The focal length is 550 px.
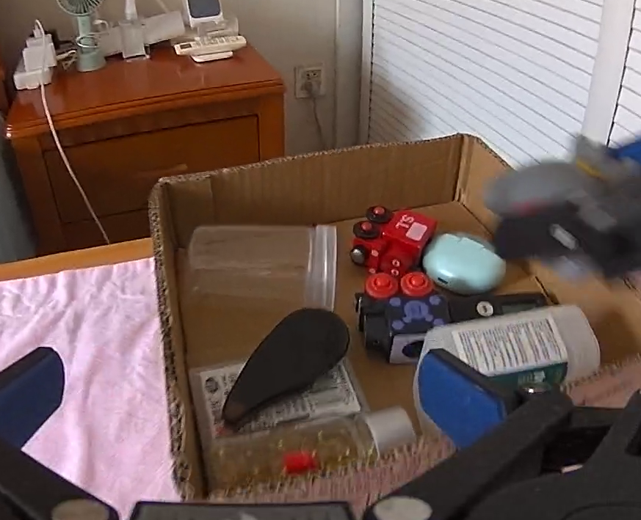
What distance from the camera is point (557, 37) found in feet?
2.327

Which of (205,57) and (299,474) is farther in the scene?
(205,57)

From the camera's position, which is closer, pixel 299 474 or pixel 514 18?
pixel 299 474

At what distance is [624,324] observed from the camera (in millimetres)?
282

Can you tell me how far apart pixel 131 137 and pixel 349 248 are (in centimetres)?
58.9

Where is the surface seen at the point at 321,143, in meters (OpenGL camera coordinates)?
(0.007, 0.319, -1.483)

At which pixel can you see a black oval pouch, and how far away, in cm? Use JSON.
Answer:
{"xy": [292, 370], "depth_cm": 28.1}

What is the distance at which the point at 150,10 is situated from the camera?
1.085 m

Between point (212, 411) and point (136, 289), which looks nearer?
point (212, 411)

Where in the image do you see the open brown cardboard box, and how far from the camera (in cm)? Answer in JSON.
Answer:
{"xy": [417, 160], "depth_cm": 42.7}

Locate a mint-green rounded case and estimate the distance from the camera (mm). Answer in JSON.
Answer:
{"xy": [465, 263], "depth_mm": 355}

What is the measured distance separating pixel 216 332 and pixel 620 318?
246 mm

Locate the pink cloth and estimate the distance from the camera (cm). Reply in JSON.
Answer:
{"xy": [72, 318], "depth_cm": 35.5}

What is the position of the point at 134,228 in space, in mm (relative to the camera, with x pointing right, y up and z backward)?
(-341, 56, -963)

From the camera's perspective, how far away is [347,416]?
10.76 inches

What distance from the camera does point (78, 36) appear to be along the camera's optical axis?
945 mm

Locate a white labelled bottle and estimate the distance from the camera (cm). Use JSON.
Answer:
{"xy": [520, 340], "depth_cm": 24.6}

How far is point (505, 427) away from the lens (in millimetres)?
85

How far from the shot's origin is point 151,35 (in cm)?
101.3

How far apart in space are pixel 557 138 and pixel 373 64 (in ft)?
2.113

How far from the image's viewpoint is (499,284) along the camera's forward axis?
14.51 inches

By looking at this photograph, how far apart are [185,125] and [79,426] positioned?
2.244 ft
